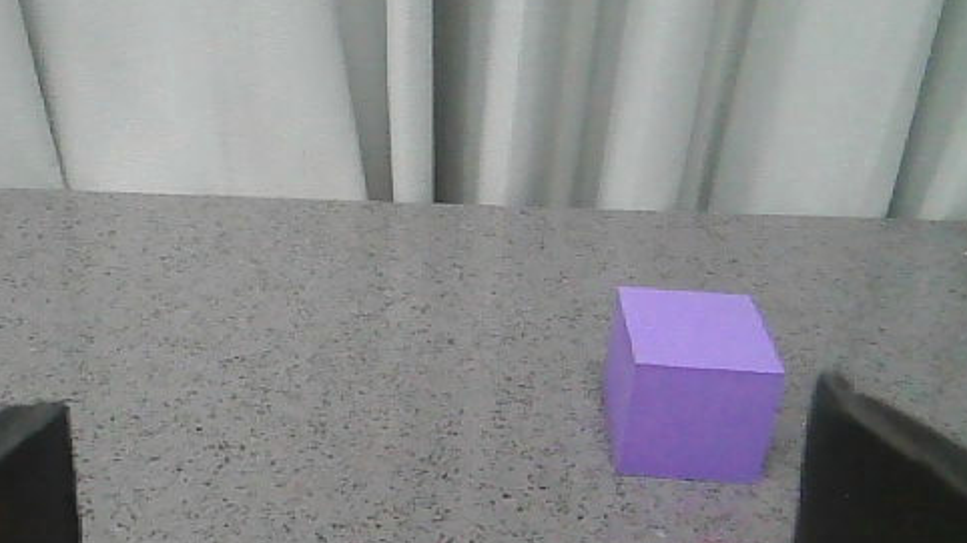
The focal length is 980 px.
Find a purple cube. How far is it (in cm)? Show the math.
Position in the image: (693, 363)
Endpoints: (687, 478), (700, 292)
Size in the image = sqrt((700 - 687)**2 + (478 - 292)**2) = 186 px
True size ~ 8.2 cm
Distance = focal length * true size / size in the image = 980 * 8.2 / 186 = 43.2 cm
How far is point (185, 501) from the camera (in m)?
0.403
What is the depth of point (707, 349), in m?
0.409
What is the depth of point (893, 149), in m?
0.643
